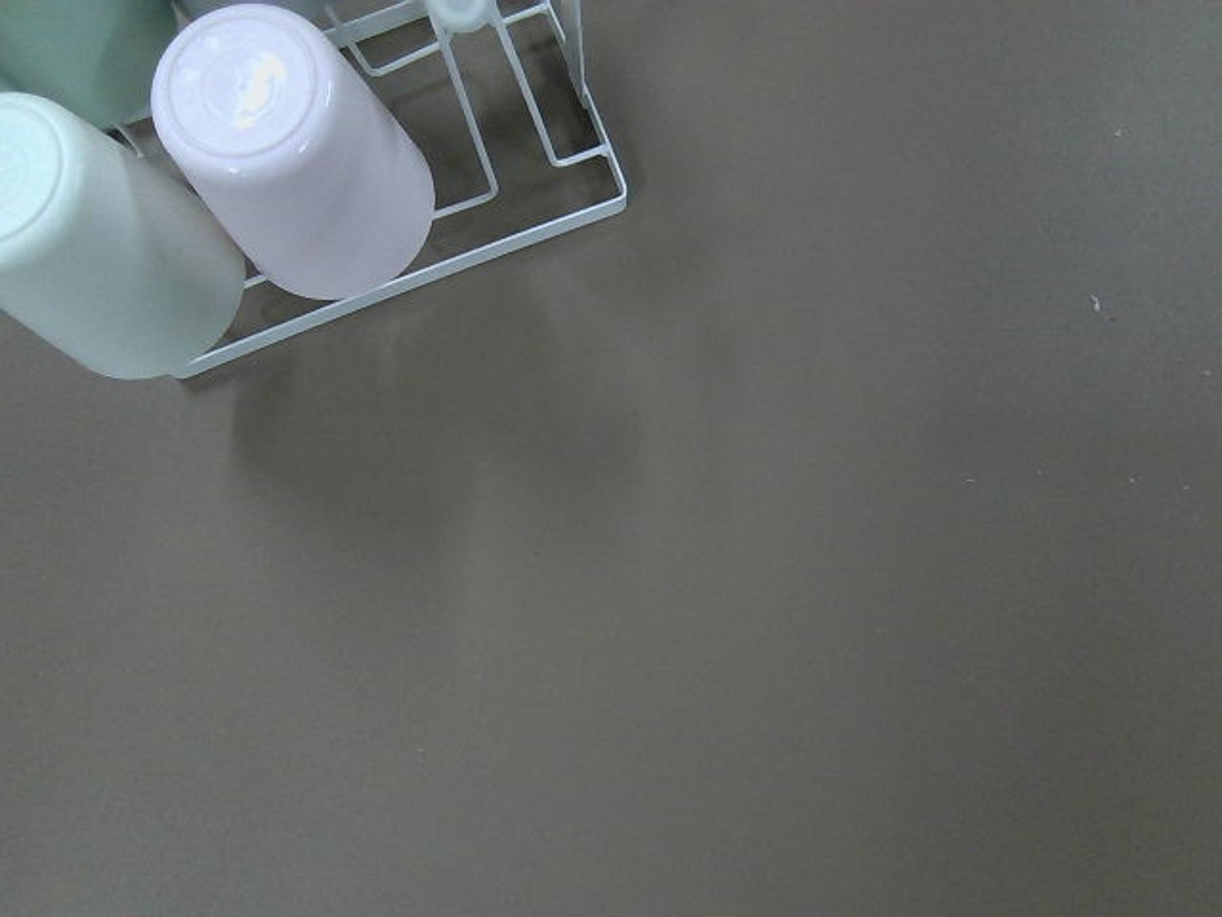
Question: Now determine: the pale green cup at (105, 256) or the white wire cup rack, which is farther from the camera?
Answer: The more distant is the white wire cup rack.

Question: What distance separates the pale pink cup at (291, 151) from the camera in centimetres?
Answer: 25.9cm from the camera.

